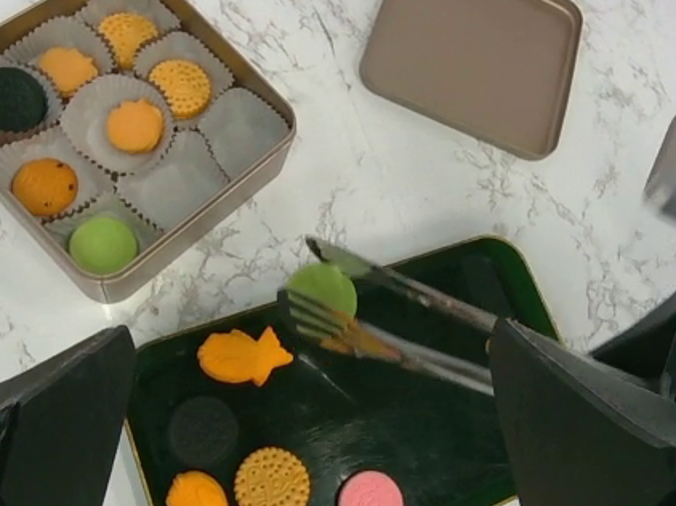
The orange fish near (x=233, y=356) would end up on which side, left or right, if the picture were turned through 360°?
Left.
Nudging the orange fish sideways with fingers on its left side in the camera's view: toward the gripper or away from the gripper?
Toward the gripper.
